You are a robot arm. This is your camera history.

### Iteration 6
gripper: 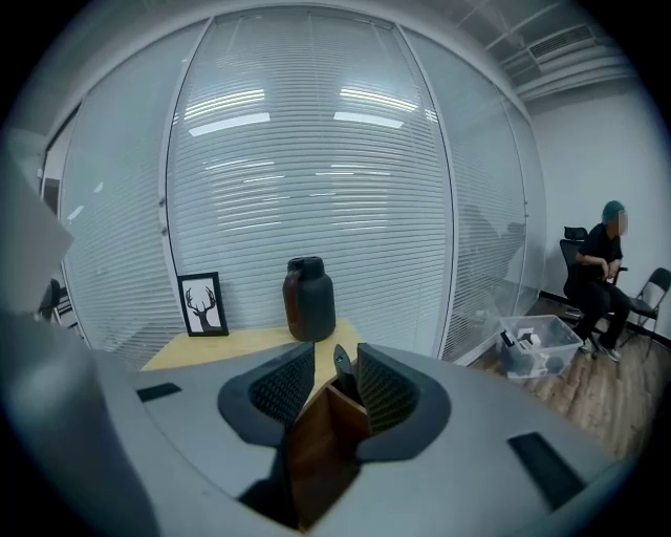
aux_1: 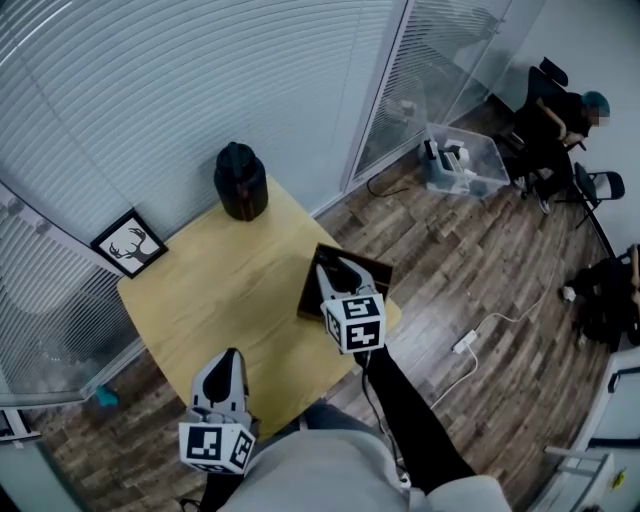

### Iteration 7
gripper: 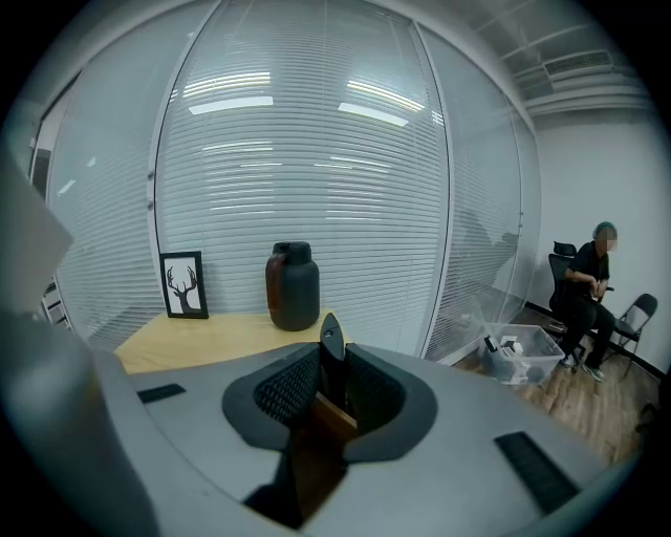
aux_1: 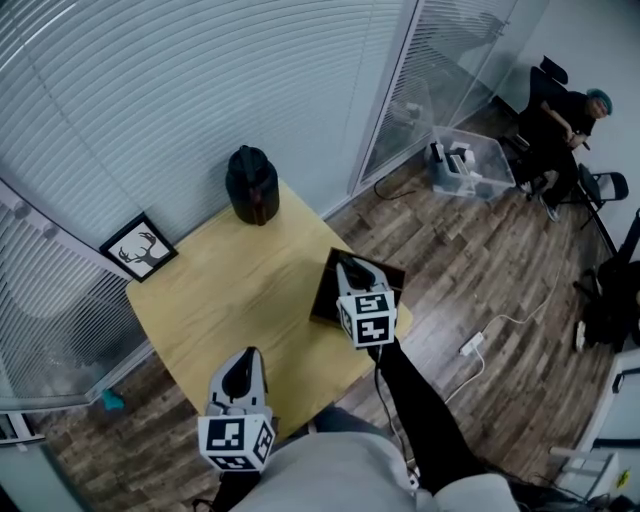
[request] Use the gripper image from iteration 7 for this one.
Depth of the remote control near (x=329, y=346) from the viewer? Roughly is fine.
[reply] Close to 10 centimetres.
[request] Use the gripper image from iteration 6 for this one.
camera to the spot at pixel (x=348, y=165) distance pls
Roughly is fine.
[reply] About 47 centimetres.
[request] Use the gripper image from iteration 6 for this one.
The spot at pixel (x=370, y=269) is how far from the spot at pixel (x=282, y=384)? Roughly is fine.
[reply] Approximately 52 centimetres.
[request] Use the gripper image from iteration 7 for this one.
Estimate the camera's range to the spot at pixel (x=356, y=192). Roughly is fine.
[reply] That's 49 centimetres.
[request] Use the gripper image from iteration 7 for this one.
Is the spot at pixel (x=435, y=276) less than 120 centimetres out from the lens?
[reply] yes
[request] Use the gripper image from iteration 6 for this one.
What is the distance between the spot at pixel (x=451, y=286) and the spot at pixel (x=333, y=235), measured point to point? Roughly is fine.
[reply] Roughly 60 centimetres in a straight line.
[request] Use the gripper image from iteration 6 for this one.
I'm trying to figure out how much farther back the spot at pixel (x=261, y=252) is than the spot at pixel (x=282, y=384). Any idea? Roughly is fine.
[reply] Estimated 40 centimetres.
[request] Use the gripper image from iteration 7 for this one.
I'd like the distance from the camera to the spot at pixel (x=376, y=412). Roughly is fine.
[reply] That's 7 centimetres.
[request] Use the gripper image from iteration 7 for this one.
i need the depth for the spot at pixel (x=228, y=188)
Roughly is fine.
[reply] I'd estimate 38 centimetres.
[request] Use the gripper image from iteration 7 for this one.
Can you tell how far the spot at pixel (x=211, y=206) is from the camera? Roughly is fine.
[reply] It's roughly 38 centimetres from the lens.
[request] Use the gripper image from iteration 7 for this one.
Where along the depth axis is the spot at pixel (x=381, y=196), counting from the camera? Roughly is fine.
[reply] The spot at pixel (x=381, y=196) sits about 51 centimetres away.
